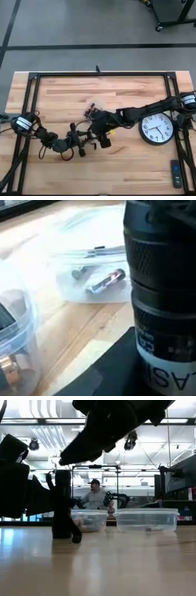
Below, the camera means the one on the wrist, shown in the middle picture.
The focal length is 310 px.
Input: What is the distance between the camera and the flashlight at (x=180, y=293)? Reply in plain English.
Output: In camera coordinates, the flashlight at (x=180, y=293) has a depth of 6.8 centimeters.
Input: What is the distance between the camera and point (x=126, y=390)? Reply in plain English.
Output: In camera coordinates, point (x=126, y=390) has a depth of 7.1 centimeters.
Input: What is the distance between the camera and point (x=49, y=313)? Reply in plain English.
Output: In camera coordinates, point (x=49, y=313) has a depth of 24.8 centimeters.
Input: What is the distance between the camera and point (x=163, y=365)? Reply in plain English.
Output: In camera coordinates, point (x=163, y=365) has a depth of 7.6 centimeters.
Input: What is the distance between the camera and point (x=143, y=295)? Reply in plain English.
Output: In camera coordinates, point (x=143, y=295) has a depth of 7.3 centimeters.
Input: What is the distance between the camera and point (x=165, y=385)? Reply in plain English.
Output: In camera coordinates, point (x=165, y=385) has a depth of 7.8 centimeters.
